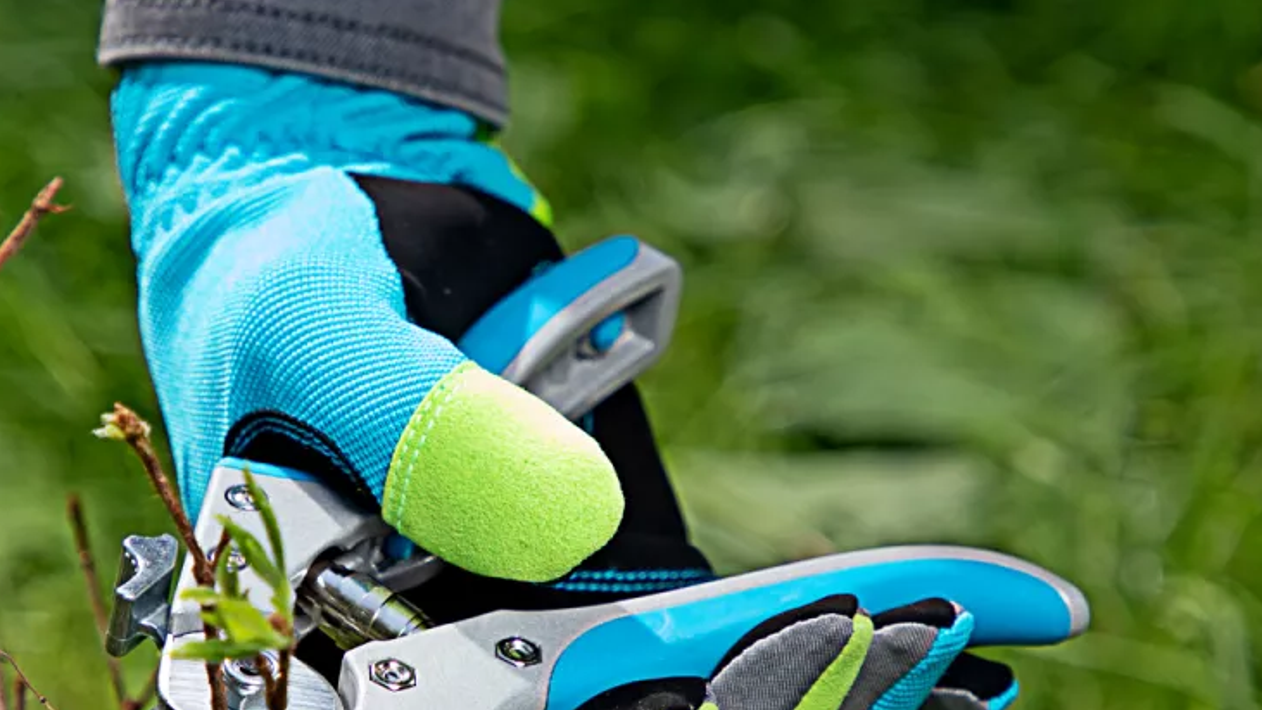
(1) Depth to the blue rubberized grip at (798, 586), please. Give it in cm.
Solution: 59.3
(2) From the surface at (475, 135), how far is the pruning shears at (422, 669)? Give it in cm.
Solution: 18.4
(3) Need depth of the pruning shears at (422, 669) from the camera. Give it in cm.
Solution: 57.0
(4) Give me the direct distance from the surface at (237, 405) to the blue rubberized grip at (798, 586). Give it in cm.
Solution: 11.6
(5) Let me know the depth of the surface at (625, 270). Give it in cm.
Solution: 66.4
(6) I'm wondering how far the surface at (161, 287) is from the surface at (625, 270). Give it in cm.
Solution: 9.6
